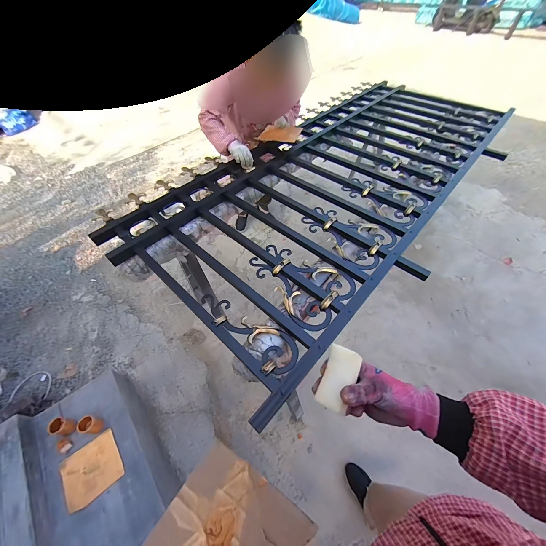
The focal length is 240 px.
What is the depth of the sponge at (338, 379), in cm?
33.4
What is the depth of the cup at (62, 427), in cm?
89.6
